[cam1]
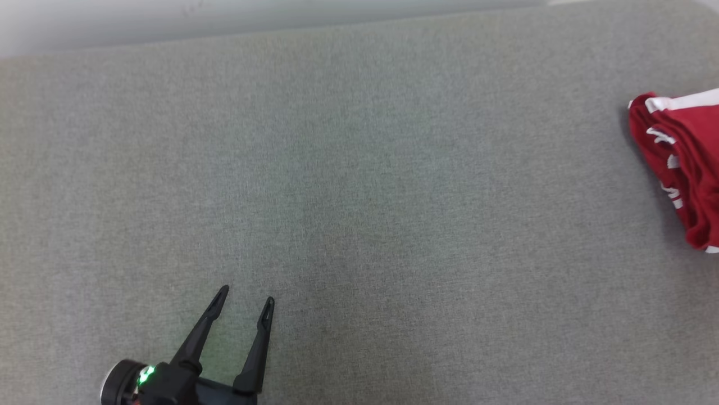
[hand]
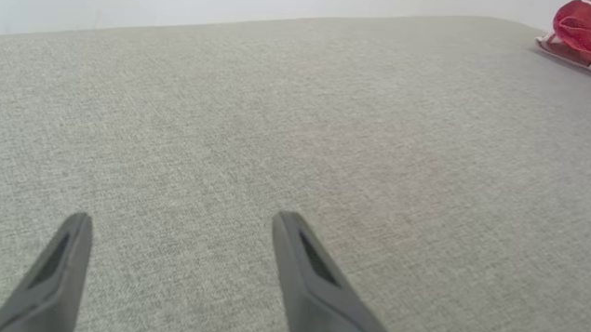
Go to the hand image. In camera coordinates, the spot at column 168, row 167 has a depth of 18.4 cm.
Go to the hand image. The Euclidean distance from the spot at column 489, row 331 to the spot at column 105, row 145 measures 16.2 cm.
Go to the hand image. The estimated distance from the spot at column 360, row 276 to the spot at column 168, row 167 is 8.7 cm.
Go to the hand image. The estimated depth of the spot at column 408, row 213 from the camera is 20.6 cm.
